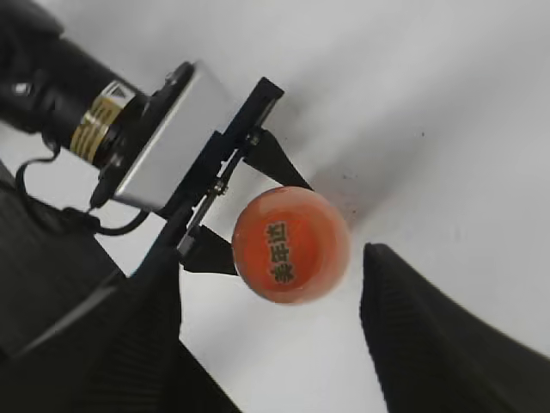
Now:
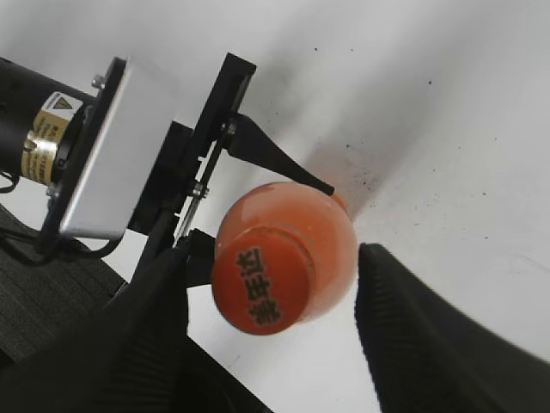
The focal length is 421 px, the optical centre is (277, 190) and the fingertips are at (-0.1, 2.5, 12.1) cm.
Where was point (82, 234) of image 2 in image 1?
[133, 200]
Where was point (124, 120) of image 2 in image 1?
[185, 111]
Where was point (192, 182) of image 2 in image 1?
[215, 179]
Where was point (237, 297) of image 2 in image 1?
[262, 259]
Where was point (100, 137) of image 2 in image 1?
[163, 121]
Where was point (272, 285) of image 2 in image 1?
[291, 253]
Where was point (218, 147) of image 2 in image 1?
[239, 154]
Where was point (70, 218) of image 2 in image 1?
[127, 185]
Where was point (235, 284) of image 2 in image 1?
[262, 248]
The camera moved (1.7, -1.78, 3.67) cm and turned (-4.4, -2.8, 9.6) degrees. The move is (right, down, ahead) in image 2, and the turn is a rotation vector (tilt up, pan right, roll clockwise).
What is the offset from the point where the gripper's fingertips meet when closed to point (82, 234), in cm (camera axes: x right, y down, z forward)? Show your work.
In image 1: (133, 200)
Lens distortion: small
Without the rotation = (133, 200) rotated by (4.4, 2.8, -9.6) degrees = (157, 190)
Shift in x = 157 - 82 = 75 px
Pixels from centre = 157 - 277 = -120 px
Depth = (focal length * move right - pixels from centre * move ahead) / shift = (421 * 1.7 - (-120) * 3.67) / 75 = (715.7 - (-440.4)) / 75 = 1156.1 / 75 = 15.4 cm
Right of the camera = (x - centre x) * depth / focal length = (82 - 277) * 15.4 / 421 = -7.1 cm
Down from the camera = (y - centre y) * depth / focal length = (234 - 190) * 15.4 / 421 = 1.6 cm
From the fingertips = (right, down, depth) - fingertips = (-7.1, 1.6, 15.4) - (-0.1, 2.5, 12.1) = (-7.0, -0.9, 3.3) cm
Between the fingers? no
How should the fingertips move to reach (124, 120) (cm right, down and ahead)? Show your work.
In image 1: (185, 111)
Lens distortion: small
Without the rotation = (185, 111) rotated by (4.4, 2.8, -9.6) degrees = (190, 93)
Shift in x = 190 - 124 = 66 px
Pixels from centre = 190 - 277 = -87 px
Depth = (focal length * move right - pixels from centre * move ahead) / shift = (421 * 1.7 - (-87) * 3.67) / 66 = (715.7 - (-319.29)) / 66 = 1034.99 / 66 = 15.7 cm
Right of the camera = (x - centre x) * depth / focal length = (124 - 277) * 15.7 / 421 = -5.7 cm
Down from the camera = (y - centre y) * depth / focal length = (120 - 190) * 15.7 / 421 = -2.6 cm
From the fingertips = (right, down, depth) - fingertips = (-5.7, -2.6, 15.7) - (-0.1, 2.5, 12.1) = (-5.6, -5.1, 3.6) cm
Between the fingers? no
